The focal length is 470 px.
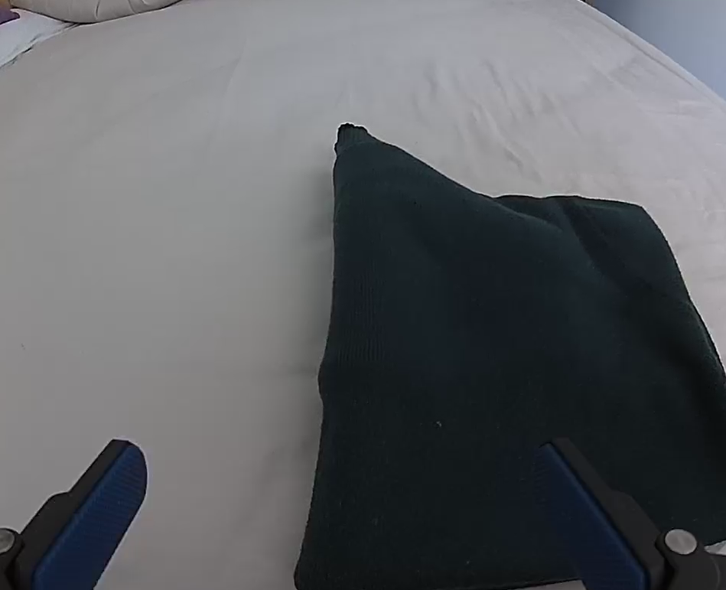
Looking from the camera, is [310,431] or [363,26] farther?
[363,26]

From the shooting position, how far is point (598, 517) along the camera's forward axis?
0.254ft

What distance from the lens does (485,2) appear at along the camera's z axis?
0.923 m

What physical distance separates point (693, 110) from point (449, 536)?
0.723 m

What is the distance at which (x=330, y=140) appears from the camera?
1.380 feet

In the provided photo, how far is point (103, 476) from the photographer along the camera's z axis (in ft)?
0.274

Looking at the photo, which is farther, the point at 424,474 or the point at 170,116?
the point at 170,116

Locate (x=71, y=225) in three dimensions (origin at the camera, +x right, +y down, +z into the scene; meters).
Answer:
(-0.235, -0.058, 0.325)

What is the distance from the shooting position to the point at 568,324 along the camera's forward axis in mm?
259

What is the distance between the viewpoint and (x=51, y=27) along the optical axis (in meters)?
0.886

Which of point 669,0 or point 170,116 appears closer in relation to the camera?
point 170,116

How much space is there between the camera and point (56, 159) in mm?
403

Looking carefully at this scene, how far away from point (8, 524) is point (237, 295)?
0.633 feet

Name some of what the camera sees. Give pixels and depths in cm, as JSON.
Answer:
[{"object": "bed", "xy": [183, 202], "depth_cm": 34.7}]

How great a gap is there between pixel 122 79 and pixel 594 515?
2.305 ft

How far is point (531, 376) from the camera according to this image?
235mm

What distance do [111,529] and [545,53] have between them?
2.664 ft

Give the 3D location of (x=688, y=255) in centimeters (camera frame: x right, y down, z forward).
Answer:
(28.3, -3.5, 33.7)
